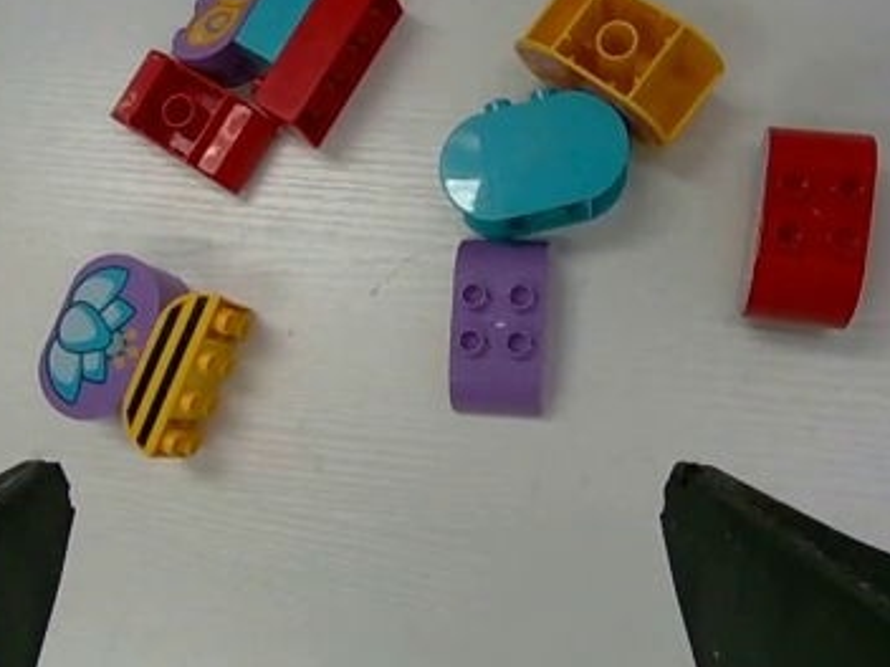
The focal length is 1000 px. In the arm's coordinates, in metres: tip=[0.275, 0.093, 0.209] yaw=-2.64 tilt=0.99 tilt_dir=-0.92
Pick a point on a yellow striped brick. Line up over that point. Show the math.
Yellow striped brick: at (185, 375)
Spot straight below the gripper: (509, 473)
Offset right in the image ≈ -0.110 m
Offset up in the image ≈ 0.035 m
Image right, in the arm's axes = (cos(yaw), sin(yaw)) = (cos(-2.64), sin(-2.64)) = (-0.877, -0.481)
Image up, in the arm's axes = (-sin(yaw), cos(yaw)) = (0.481, -0.877)
Move = offset right * image right + offset up * image up = -0.110 * (-0.877, -0.481) + 0.035 * (0.481, -0.877) = (0.113, 0.022) m
New position = tip + move = (0.275, 0.093) + (0.113, 0.022) = (0.388, 0.115) m
Length of the move = sqrt(0.113^2 + 0.022^2) = 0.115 m
Lined up before the move (within 0.02 m)? 0.115 >= 0.02, so no
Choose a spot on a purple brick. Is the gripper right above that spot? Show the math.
Purple brick: at (501, 324)
Spot straight below the gripper: (509, 473)
Offset right in the image ≈ 0.000 m
Offset up in the image ≈ 0.050 m
Image right, in the arm's axes = (cos(yaw), sin(yaw)) = (cos(-2.64), sin(-2.64)) = (-0.877, -0.481)
Image up, in the arm's axes = (-sin(yaw), cos(yaw)) = (0.481, -0.877)
Move = offset right * image right + offset up * image up = 0.000 * (-0.877, -0.481) + 0.050 * (0.481, -0.877) = (0.024, -0.044) m
New position = tip + move = (0.275, 0.093) + (0.024, -0.044) = (0.299, 0.049) m
Length of the move = sqrt(0.024^2 + (-0.044)^2) = 0.050 m
Lined up (within 0.02 m)? 0.050 >= 0.02, so no
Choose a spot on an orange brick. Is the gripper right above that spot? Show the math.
Orange brick: at (623, 51)
Spot straight below the gripper: (509, 473)
Offset right in the image ≈ 0.044 m
Offset up in the image ≈ 0.138 m
Image right, in the arm's axes = (cos(yaw), sin(yaw)) = (cos(-2.64), sin(-2.64)) = (-0.877, -0.481)
Image up, in the arm's axes = (-sin(yaw), cos(yaw)) = (0.481, -0.877)
Move = offset right * image right + offset up * image up = 0.044 * (-0.877, -0.481) + 0.138 * (0.481, -0.877) = (0.028, -0.142) m
New position = tip + move = (0.275, 0.093) + (0.028, -0.142) = (0.303, -0.049) m
Length of the move = sqrt(0.028^2 + (-0.142)^2) = 0.145 m
Lined up (within 0.02 m)? 0.145 >= 0.02, so no
